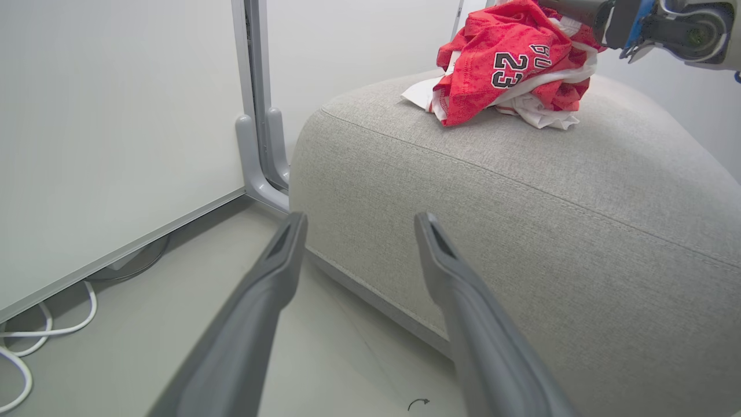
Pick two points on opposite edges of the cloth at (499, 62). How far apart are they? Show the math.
Actual size: about 17.1 cm
Endpoints: (437, 61), (595, 66)
Size in pixels = sqrt((595 - 437)^2 + (66 - 61)^2) = 158 px
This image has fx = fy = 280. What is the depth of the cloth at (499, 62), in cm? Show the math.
Distance from the camera = focal length * actual size / size in pixels = 280 * 17.1 / 158 = 30.3 cm
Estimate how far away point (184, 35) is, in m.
0.422
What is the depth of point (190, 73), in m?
0.452
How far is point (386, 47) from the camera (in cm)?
89.1
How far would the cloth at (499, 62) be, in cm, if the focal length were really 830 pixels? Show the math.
Distance from the camera = focal length * actual size / size in pixels = 830 * 17.1 / 158 = 89.8 cm
